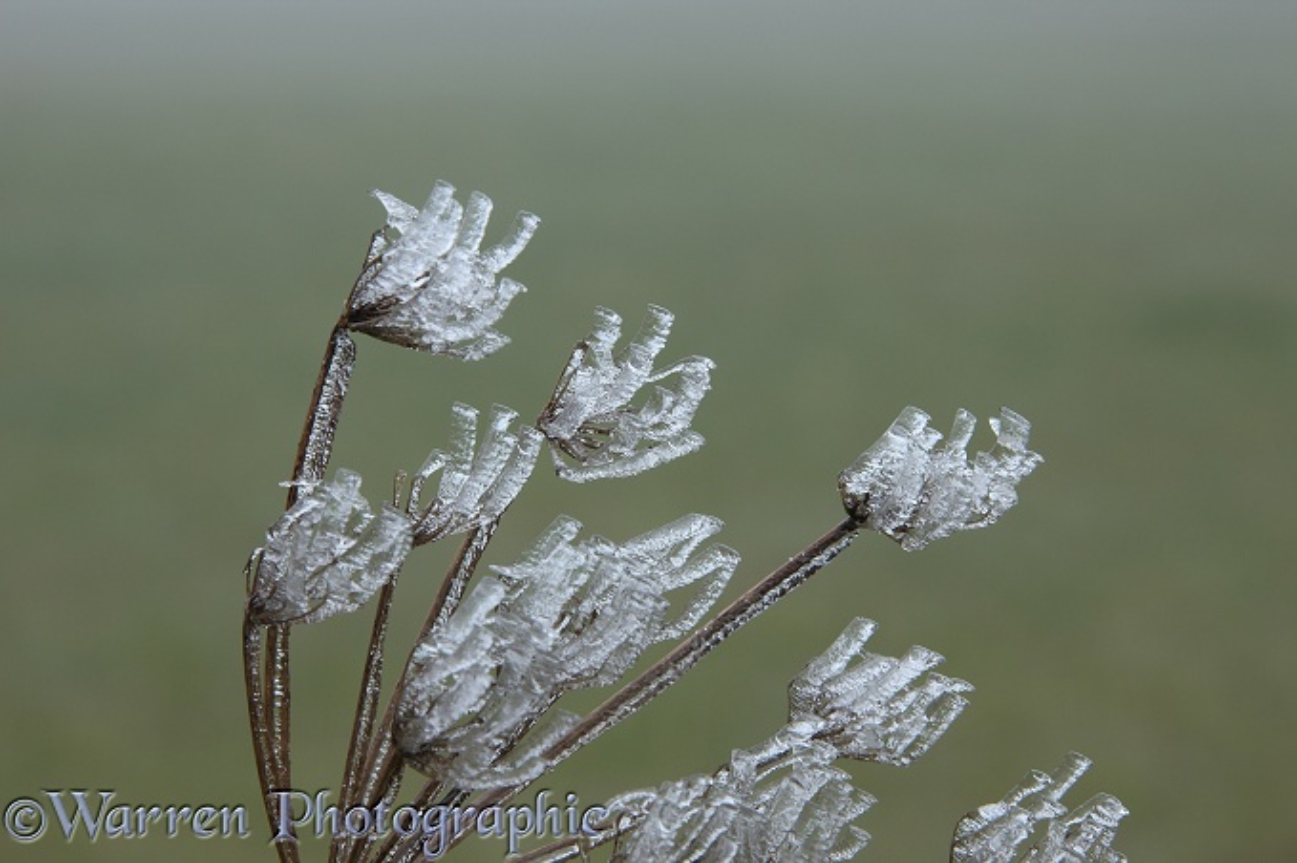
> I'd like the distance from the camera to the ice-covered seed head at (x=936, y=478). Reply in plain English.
15.9 centimeters or so.
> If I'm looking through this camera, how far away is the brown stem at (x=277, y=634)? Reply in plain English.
Roughly 15.1 centimeters from the viewpoint.
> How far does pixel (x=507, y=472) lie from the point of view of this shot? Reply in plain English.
I'd estimate 15.2 centimeters.
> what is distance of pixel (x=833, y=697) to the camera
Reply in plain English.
16.1 centimeters.
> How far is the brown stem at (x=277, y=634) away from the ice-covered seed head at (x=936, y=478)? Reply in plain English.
Straight line: 5.2 centimeters.
